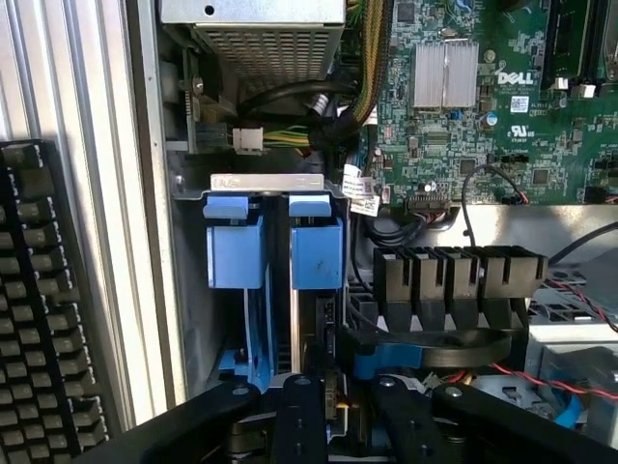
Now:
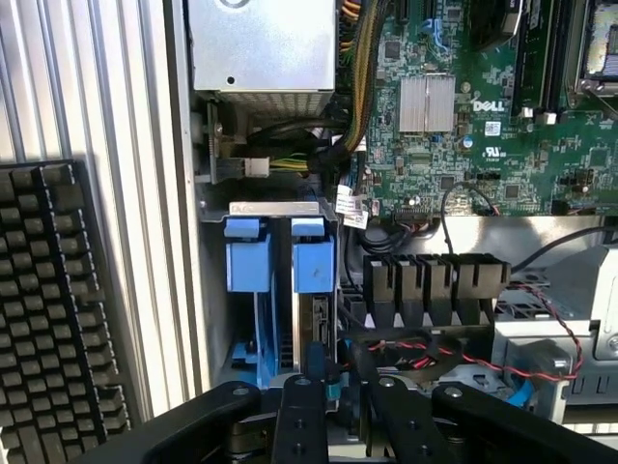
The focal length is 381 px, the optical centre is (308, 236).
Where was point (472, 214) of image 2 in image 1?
[495, 202]
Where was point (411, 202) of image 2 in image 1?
[427, 188]
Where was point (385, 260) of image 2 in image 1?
[400, 253]
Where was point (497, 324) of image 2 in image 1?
[532, 327]
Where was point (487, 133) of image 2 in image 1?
[513, 110]
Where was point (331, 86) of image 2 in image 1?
[340, 19]
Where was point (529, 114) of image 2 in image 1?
[564, 85]
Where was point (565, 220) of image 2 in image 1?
[598, 210]
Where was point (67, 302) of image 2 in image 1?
[35, 302]
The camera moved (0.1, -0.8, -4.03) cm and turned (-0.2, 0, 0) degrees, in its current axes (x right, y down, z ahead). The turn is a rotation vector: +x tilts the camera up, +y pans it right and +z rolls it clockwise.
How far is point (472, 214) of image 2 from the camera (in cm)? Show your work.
In image 1: (495, 202)
Lens distortion: small
Corrected for the turn = (495, 202) rotated by (0.2, 0, 0) degrees = (495, 201)
Disparity in x = 495 - 472 = 23 px
Pixels from centre = 495 - 308 = 187 px
Depth = (focal length * move right - pixels from centre * move ahead) / disparity = (381 * 0.1 - 187 * (-4.03)) / 23 = (38.1 - (-753.61)) / 23 = 791.71 / 23 = 34.4 cm
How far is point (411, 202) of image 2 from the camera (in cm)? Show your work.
In image 1: (427, 188)
Lens distortion: small
Corrected for the turn = (427, 188) rotated by (0.2, 0, 0) degrees = (427, 187)
Disparity in x = 427 - 411 = 16 px
Pixels from centre = 427 - 308 = 119 px
Depth = (focal length * move right - pixels from centre * move ahead) / disparity = (381 * 0.1 - 119 * (-4.03)) / 16 = (38.1 - (-479.57)) / 16 = 517.67 / 16 = 32.4 cm
